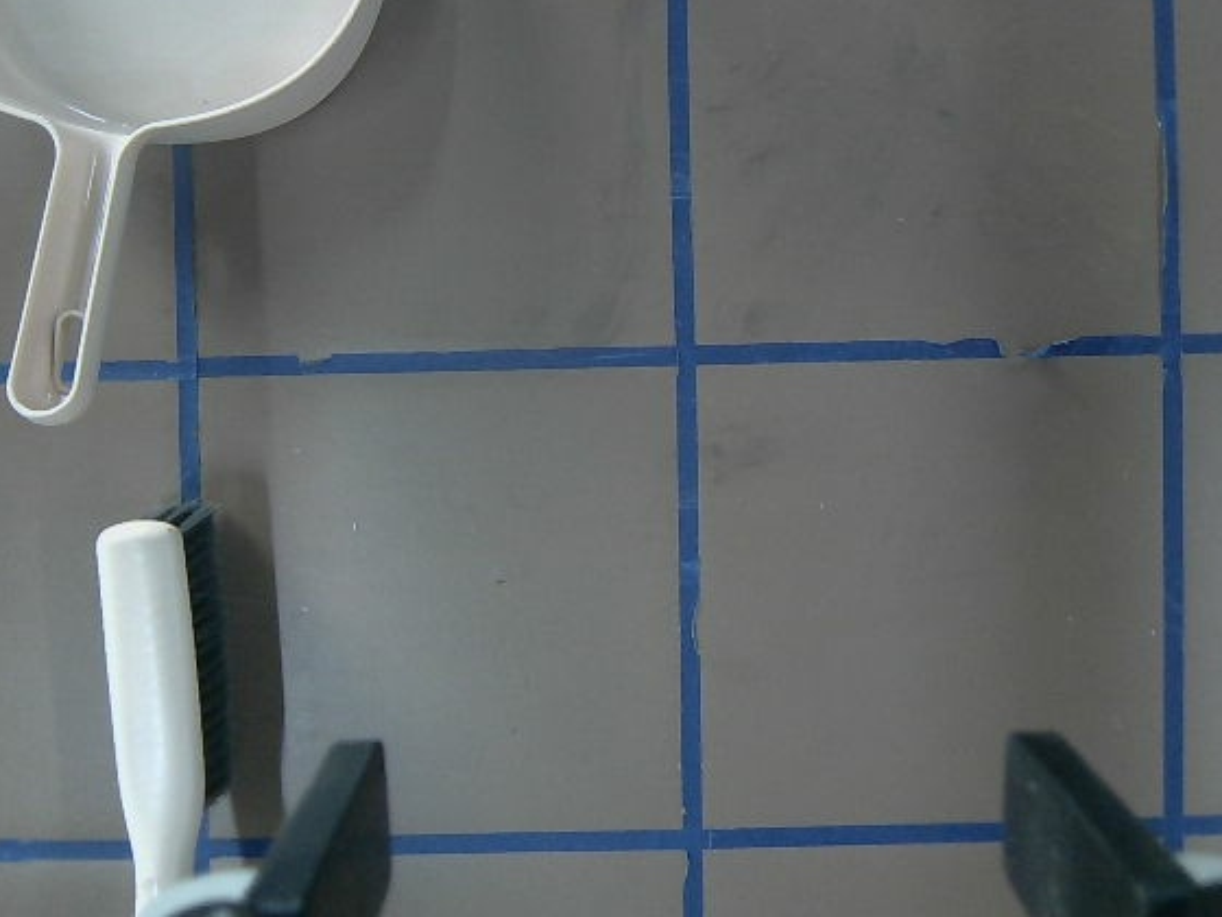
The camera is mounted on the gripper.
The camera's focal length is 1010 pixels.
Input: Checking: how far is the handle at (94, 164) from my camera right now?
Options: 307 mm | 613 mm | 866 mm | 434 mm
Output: 434 mm
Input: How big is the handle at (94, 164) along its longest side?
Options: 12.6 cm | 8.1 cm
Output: 12.6 cm
